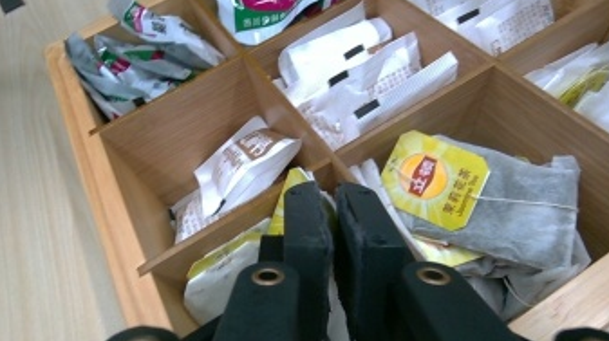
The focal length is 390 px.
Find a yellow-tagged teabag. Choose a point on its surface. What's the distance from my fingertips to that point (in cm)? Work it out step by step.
Where the fingertips would meet: pixel (323, 209), depth ≈ 11.2 cm
Yellow-tagged teabag: pixel (434, 174), depth ≈ 13.4 cm
Forward = object depth - fingertip depth = 13.4 - 11.2 = 2.2 cm
Right of the fingertips ≈ 4.0 cm
Down from the fingertips ≈ -1.1 cm
Distance = √(forward² + right² + down²) = √(2.2² + 4.0² + (-1.1)²) = 4.7 cm
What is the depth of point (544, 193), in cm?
12.4
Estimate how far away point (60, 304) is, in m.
0.204
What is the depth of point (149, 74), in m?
0.181
